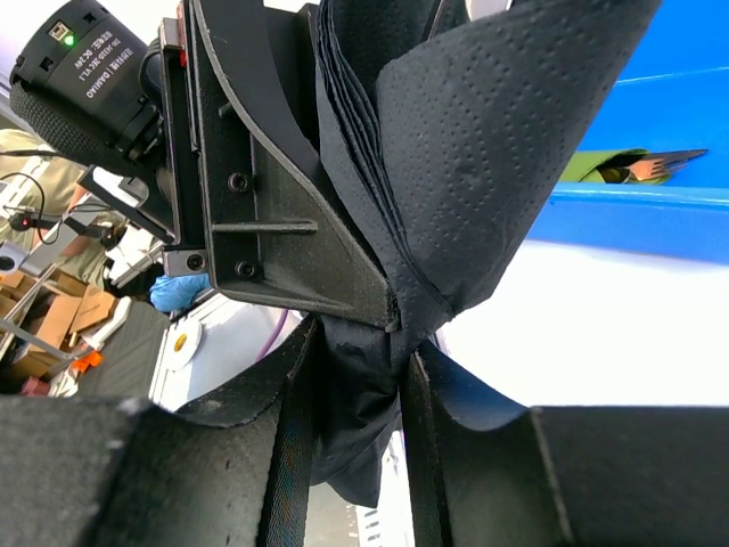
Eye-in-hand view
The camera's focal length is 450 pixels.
The direct distance between the surface at (18, 340) and the surface at (387, 146) works out to 178.1 inches.
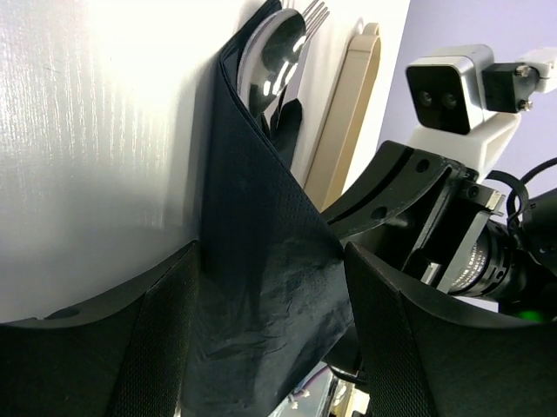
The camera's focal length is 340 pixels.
The direct distance between the surface at (64, 37) and the surface at (167, 188) works out to 2.4 inches.
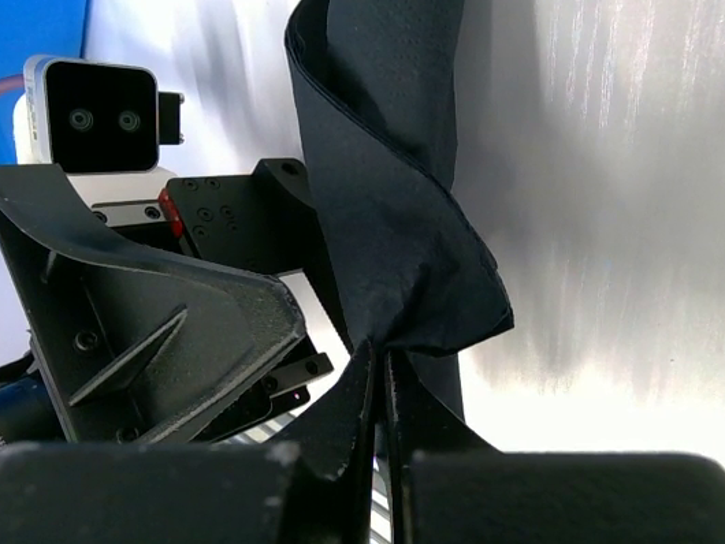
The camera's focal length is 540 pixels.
The direct distance between the surface at (55, 8) and the surface at (242, 25) works out to 6.1 inches.
